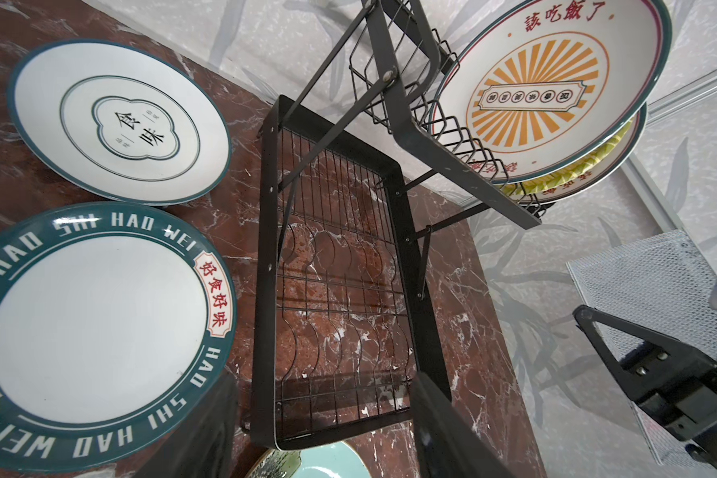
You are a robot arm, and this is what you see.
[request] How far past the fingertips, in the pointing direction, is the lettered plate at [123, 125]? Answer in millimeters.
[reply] 265
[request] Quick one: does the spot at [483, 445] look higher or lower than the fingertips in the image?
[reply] lower
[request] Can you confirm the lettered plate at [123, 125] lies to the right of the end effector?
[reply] no
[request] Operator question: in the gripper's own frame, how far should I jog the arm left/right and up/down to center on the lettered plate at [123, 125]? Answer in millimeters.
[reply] left 231 and up 53
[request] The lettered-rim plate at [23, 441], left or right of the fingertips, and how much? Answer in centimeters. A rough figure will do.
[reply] left 20
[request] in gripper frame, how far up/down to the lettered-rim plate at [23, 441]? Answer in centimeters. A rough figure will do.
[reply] down 11
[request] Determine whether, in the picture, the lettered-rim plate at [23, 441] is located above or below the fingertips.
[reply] below
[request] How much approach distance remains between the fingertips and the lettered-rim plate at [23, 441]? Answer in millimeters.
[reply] 40
